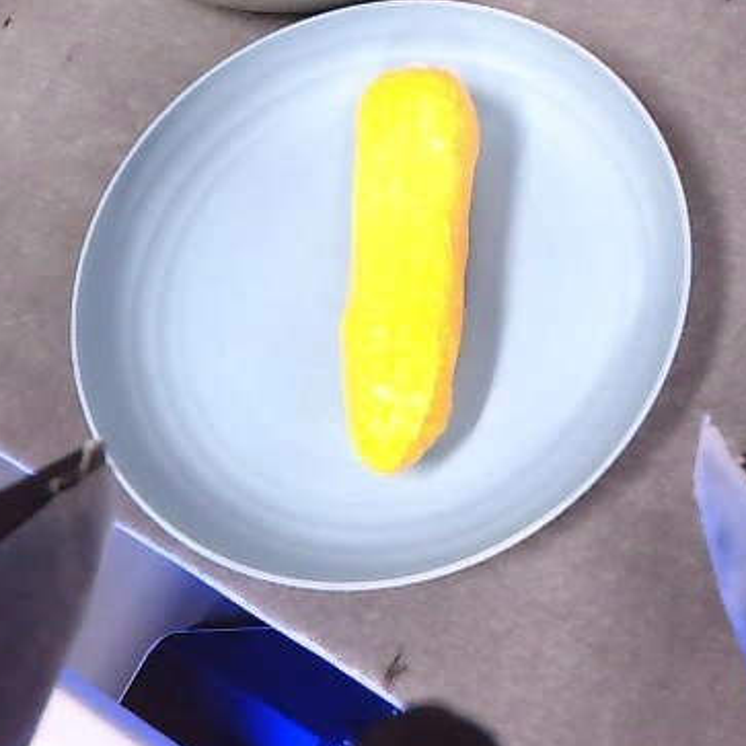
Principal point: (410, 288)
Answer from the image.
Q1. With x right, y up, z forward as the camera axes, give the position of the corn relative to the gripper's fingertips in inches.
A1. (0.1, 2.9, 6.0)

